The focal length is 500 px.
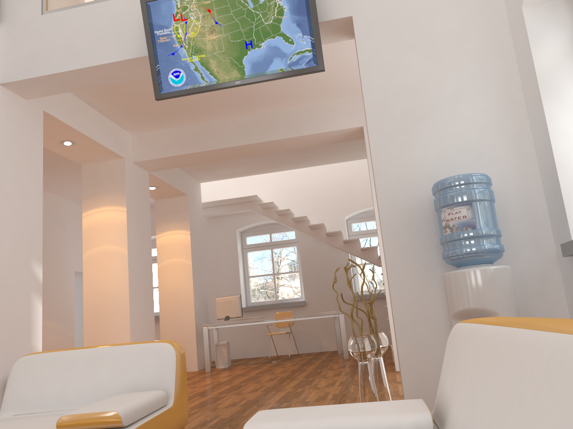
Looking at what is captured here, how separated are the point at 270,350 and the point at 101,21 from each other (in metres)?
7.20

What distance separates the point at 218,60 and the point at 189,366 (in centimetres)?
575

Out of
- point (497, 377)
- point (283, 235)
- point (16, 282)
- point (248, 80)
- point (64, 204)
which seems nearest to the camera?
point (497, 377)

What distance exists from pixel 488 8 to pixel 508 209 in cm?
154

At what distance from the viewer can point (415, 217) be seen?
3534mm

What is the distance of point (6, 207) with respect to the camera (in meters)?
4.32

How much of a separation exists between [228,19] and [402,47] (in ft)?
4.48

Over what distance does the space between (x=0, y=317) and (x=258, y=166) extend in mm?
5381

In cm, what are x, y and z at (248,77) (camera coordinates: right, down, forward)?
(-30, -108, 390)

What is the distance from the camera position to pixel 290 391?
492 centimetres

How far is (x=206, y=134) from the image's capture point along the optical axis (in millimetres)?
6661

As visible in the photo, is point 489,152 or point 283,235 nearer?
point 489,152

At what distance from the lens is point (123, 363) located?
8.40ft

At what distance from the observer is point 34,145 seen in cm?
479

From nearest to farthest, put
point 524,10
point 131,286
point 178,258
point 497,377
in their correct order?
point 497,377 → point 524,10 → point 131,286 → point 178,258

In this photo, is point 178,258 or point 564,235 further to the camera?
point 178,258

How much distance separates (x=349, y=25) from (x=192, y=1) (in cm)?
127

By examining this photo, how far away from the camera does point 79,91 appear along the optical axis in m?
5.52

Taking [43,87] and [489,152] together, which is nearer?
[489,152]

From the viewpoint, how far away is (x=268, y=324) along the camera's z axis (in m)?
9.34

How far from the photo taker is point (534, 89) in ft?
10.9

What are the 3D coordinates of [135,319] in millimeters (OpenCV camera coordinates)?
(-1923, 1333, 6303)

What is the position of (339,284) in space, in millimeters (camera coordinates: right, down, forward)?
(1053, 1387, 9879)
